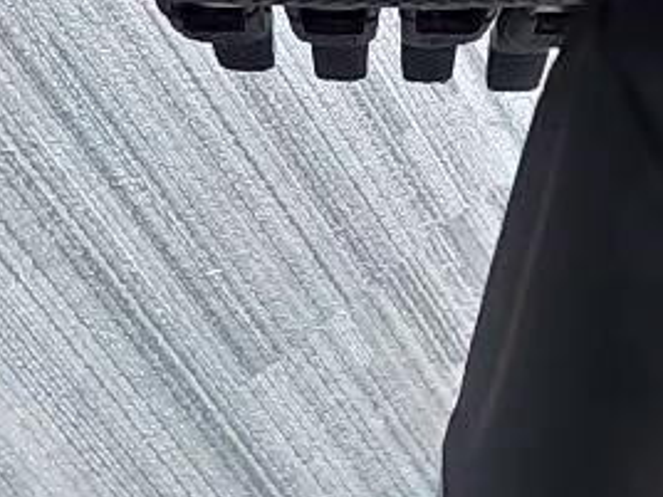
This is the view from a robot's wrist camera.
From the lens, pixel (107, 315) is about 60 cm away.
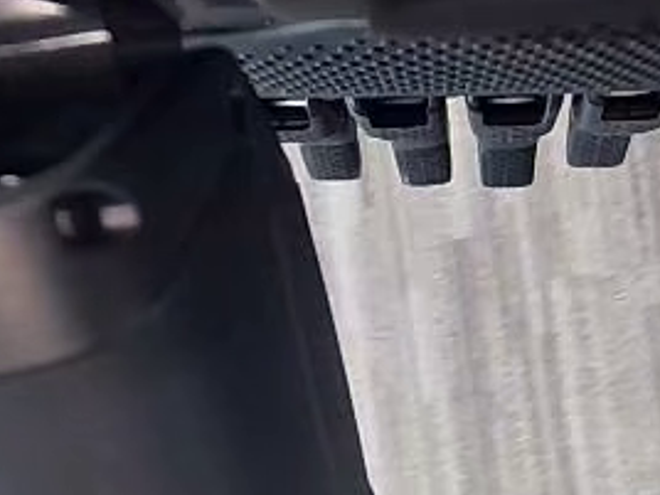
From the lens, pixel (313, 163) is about 13 cm away.
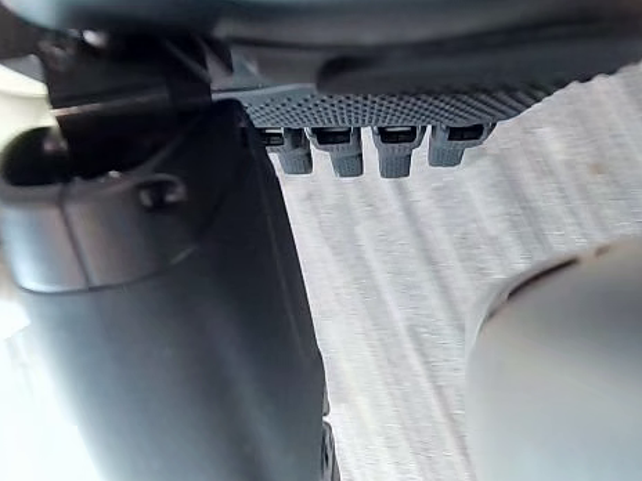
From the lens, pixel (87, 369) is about 5 cm away.
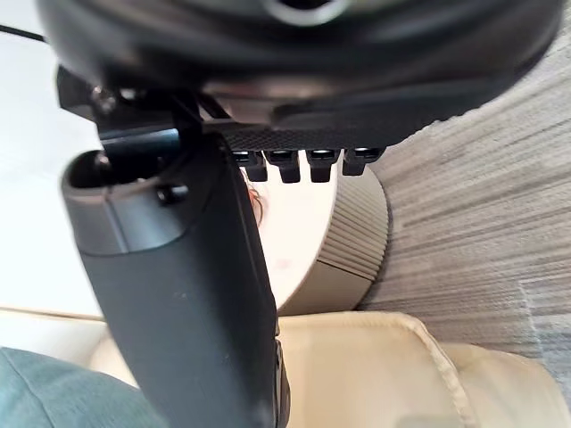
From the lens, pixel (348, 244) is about 59 cm away.
